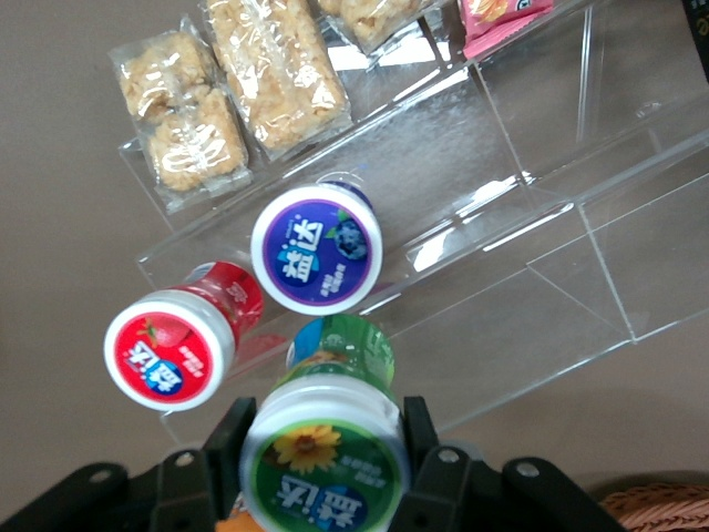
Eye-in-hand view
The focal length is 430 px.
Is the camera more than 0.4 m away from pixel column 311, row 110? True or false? false
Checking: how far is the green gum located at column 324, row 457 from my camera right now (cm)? 12.4 cm
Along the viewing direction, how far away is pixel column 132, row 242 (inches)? 14.0 in
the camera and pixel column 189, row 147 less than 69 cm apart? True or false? true
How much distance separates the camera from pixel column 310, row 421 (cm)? 12.3 cm
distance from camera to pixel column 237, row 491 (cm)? 13.3 cm
